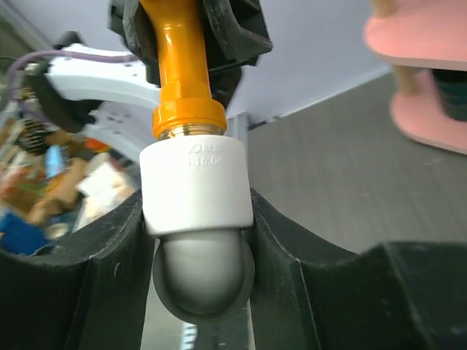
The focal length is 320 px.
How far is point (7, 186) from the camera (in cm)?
265.4
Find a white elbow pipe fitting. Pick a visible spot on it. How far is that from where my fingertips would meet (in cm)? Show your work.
Where the fingertips would meet: pixel (199, 191), depth ~ 14.9 cm
White elbow pipe fitting: pixel (196, 185), depth ~ 9.7 cm
Forward = object depth - fingertip depth = 9.7 - 14.9 = -5.2 cm
Right of the fingertips ~ 0.0 cm
Down from the fingertips ~ -0.8 cm
Distance = sqrt(forward**2 + right**2 + down**2) = sqrt((-5.2)**2 + 0.0**2 + (-0.8)**2) = 5.3 cm
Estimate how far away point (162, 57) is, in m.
0.123
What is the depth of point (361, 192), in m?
0.527
